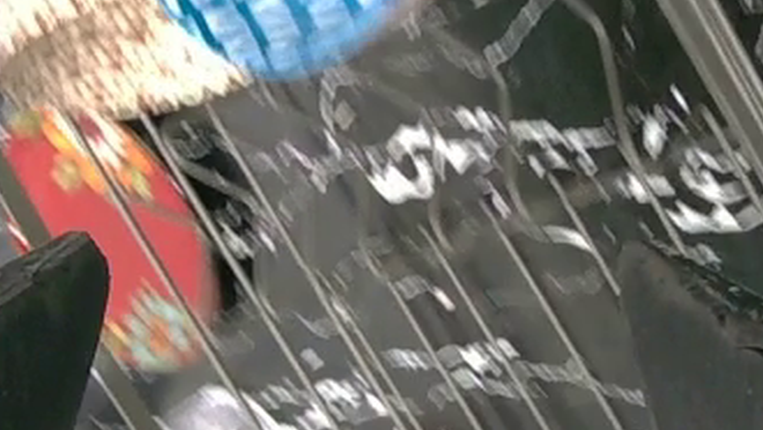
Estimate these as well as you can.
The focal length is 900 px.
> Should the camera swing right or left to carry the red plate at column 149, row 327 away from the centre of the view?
Right.
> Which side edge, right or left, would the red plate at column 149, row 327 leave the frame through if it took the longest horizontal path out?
Right.
